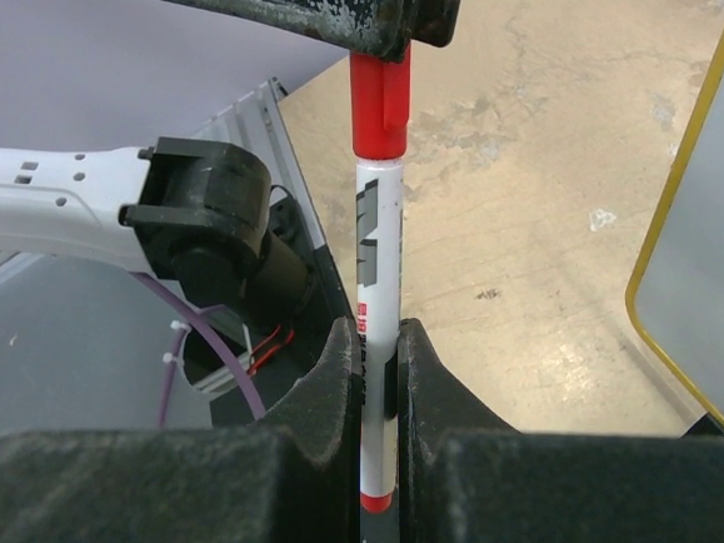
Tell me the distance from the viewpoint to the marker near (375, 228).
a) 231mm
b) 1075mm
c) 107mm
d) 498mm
c
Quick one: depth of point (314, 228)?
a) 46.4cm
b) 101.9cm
a
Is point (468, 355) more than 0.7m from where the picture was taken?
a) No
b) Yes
a
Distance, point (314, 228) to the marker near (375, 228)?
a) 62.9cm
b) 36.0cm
b
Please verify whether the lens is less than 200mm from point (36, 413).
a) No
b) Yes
a
